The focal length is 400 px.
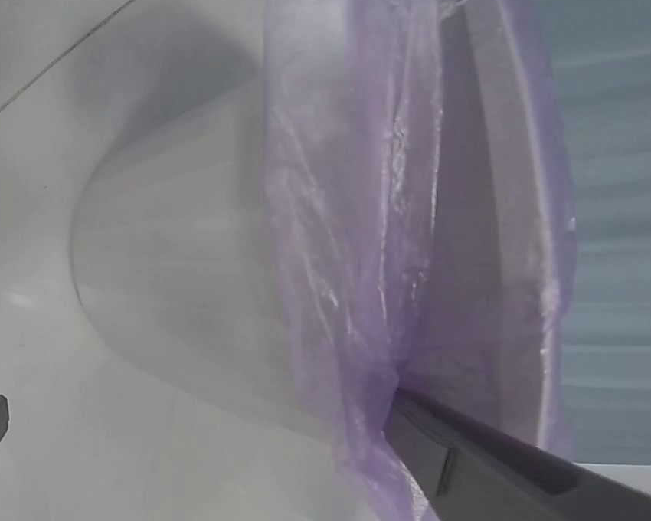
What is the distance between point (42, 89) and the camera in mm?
193

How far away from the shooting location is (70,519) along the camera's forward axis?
21.3 cm

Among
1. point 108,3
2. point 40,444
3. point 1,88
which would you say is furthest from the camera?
point 108,3

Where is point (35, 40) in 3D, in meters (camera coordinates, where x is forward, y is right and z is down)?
(0.186, -0.181, -0.145)

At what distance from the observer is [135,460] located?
26.2 cm

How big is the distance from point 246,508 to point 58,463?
8.61 inches

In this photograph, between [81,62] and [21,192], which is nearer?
[21,192]

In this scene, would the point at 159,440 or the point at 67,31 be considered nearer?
the point at 67,31

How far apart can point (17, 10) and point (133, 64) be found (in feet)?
0.331

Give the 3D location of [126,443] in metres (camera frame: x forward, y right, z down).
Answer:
(0.256, -0.135, 0.141)

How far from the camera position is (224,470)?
342mm

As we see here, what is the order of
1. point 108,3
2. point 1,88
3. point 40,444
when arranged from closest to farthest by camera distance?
point 1,88 < point 40,444 < point 108,3

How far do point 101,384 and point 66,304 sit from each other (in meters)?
0.065

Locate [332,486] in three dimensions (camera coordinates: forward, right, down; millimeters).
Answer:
(517, 25, 301)

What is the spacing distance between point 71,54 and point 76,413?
252mm

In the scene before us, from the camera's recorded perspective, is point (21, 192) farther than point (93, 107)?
No

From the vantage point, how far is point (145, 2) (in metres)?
0.268

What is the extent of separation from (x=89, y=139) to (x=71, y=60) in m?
0.060

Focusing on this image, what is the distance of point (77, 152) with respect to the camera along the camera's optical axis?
0.723 ft

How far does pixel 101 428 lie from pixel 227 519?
0.181 meters

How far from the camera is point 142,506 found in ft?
0.869

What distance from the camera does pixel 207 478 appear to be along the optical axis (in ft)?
1.061

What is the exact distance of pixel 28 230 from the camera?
0.192 metres
